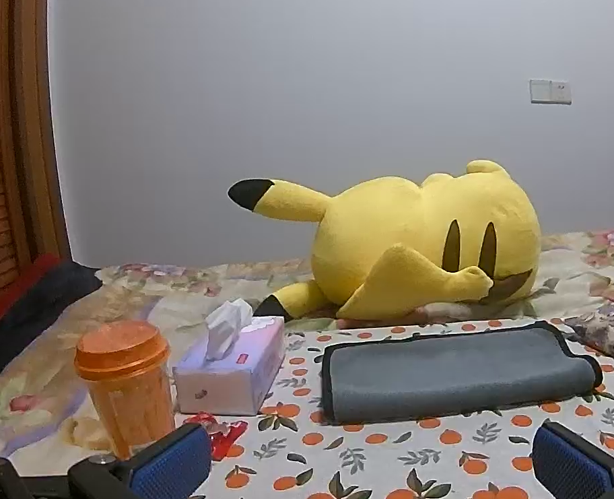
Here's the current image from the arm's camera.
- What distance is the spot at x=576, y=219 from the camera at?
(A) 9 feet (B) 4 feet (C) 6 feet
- (C)
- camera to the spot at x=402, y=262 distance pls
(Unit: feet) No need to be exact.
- 2 feet.
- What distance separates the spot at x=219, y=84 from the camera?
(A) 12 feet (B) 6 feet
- (B)
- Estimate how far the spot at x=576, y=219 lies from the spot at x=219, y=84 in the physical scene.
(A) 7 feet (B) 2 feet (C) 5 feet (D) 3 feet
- (C)
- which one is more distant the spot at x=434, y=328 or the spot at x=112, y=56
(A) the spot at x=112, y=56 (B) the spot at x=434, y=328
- (A)
